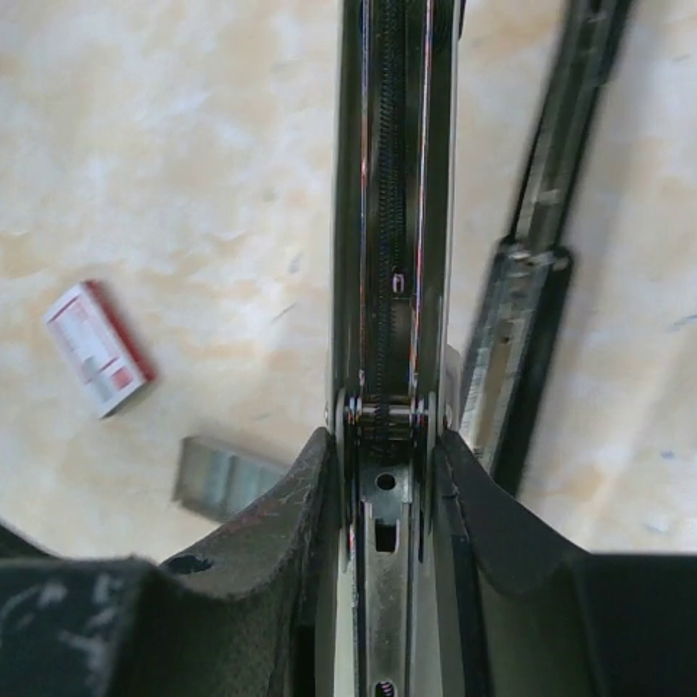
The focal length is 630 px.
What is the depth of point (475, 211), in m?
0.29
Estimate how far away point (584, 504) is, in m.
0.28
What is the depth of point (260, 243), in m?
0.32
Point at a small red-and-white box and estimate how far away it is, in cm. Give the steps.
Location: (93, 340)
Edges: (64, 294), (129, 397)
Apparent size = √((129 − 64)² + (397 − 294)²) = 122 px
True size ≈ 6.9 cm
Depth = focal length × true size ÷ apparent size = 630 × 6.9 ÷ 122 = 35.6 cm
